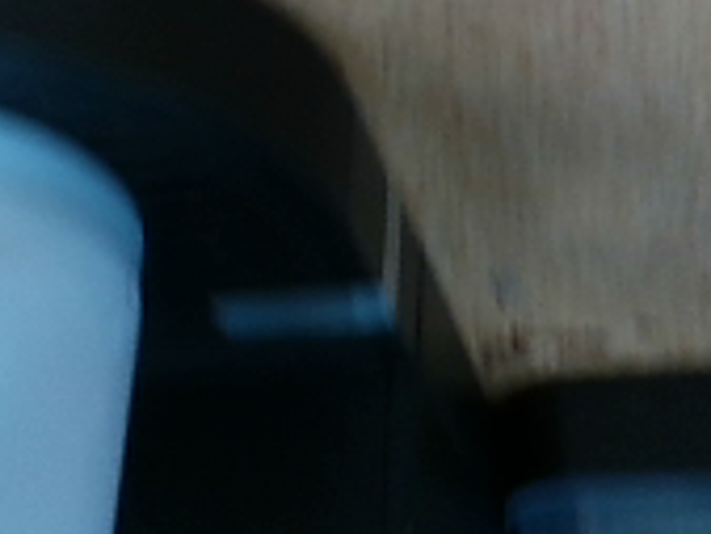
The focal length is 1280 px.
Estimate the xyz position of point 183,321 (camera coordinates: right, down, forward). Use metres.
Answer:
(-0.032, 0.010, 0.238)

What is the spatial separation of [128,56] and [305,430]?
0.311 feet

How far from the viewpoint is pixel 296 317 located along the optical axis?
0.23 m

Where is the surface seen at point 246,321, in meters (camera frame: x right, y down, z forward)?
(-0.020, 0.010, 0.237)

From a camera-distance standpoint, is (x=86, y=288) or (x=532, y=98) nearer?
(x=86, y=288)

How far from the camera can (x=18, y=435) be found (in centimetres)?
16.5

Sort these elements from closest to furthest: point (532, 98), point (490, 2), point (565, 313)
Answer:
point (490, 2) < point (532, 98) < point (565, 313)

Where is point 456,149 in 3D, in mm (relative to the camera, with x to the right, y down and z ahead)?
(19, -22, 236)

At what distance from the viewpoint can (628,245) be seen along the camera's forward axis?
0.26 m

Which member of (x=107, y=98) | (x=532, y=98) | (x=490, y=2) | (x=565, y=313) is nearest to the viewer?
(x=107, y=98)

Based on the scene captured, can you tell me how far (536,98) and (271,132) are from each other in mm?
56

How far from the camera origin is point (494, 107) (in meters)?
0.23

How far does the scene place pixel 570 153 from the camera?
23.6 centimetres

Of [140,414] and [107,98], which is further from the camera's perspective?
[140,414]

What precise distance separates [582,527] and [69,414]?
0.16m

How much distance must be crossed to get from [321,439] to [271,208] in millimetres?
60

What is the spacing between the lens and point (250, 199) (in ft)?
0.66

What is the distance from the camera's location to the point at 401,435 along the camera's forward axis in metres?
0.24

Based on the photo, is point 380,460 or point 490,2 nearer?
point 490,2

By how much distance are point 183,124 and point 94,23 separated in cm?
1.9

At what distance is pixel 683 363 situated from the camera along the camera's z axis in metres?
0.31

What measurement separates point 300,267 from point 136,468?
0.202ft

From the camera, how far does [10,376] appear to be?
0.549ft
